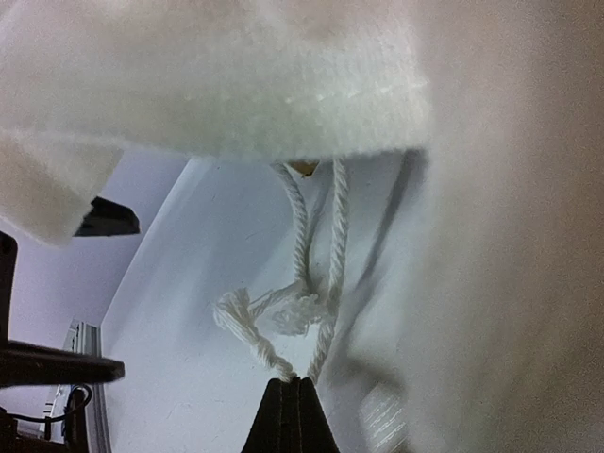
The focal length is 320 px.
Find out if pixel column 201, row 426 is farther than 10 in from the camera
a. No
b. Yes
a
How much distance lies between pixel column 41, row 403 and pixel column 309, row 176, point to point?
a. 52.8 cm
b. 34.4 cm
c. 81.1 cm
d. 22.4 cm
a
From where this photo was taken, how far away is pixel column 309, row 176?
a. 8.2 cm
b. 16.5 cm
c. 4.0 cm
b
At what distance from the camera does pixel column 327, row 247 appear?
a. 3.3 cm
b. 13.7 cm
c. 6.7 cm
b
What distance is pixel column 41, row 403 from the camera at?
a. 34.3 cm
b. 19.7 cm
a
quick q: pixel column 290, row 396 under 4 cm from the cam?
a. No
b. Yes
a
